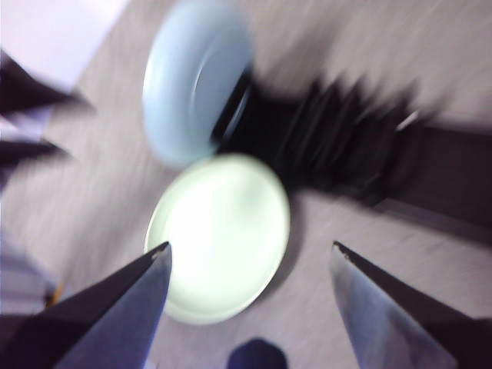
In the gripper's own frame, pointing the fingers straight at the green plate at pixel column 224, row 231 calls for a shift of 3.4 cm left and 14.1 cm down.
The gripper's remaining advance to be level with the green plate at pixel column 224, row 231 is 26.7 cm.
